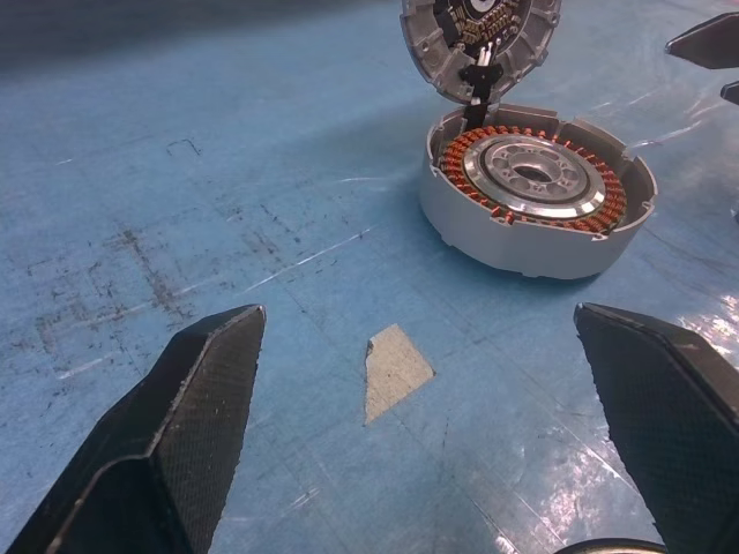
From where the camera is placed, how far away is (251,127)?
10.03 inches

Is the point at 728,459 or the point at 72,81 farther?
the point at 72,81

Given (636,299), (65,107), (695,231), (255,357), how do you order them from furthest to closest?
(65,107), (695,231), (636,299), (255,357)

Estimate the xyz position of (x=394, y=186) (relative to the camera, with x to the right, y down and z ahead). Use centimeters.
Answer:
(1.2, -4.6, 22.4)

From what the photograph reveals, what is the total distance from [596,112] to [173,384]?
31.7 cm

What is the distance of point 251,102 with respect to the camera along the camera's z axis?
10.80 inches

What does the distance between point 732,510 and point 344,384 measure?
0.11 meters

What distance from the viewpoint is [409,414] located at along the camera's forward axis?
0.14m

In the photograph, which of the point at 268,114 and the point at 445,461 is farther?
the point at 268,114

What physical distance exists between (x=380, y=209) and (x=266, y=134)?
88 millimetres

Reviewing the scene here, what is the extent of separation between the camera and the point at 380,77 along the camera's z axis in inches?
12.06

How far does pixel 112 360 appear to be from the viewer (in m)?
0.15

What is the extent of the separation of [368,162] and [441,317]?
10.3 cm

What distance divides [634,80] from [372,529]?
364mm

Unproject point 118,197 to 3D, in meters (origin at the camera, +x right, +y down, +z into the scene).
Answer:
(-0.117, -0.038, 0.208)

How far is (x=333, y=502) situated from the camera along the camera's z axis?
125 millimetres

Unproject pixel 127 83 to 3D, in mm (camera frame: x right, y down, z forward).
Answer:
(-156, -126, 286)

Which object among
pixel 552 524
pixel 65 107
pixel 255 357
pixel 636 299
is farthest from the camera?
pixel 65 107

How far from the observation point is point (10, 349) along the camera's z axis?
154 mm

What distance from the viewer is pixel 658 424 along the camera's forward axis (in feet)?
0.24

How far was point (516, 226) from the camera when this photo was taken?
0.531ft

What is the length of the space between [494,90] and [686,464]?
187 millimetres

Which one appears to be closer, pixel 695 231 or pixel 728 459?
pixel 728 459
